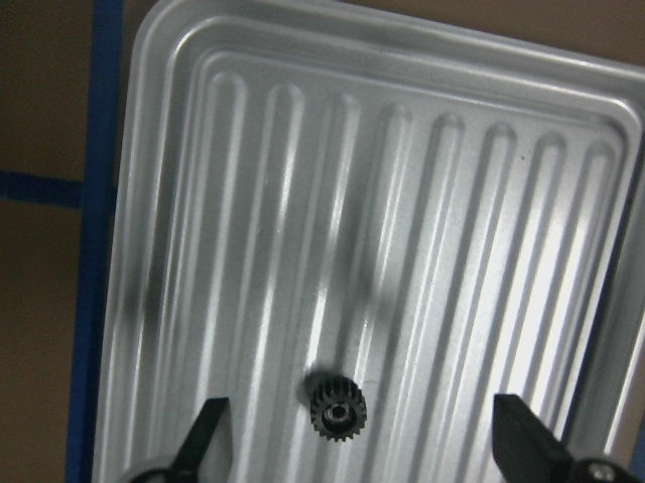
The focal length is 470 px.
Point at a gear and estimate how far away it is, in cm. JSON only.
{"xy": [339, 410], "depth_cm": 17.9}
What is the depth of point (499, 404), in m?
0.141
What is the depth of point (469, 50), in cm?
16.3
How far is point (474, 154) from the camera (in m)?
0.173
